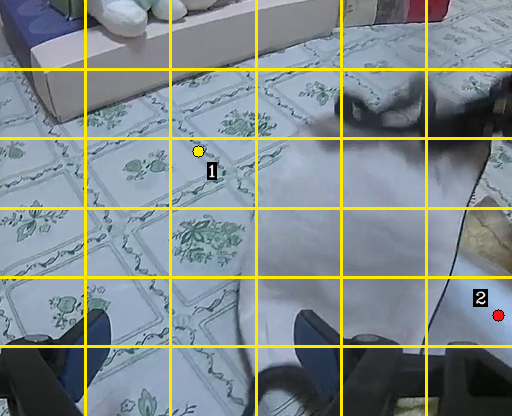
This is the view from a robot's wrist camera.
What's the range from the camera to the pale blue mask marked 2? 20.5 centimetres
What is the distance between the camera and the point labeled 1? 36.0 centimetres
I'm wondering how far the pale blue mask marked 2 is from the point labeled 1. 25.8 centimetres
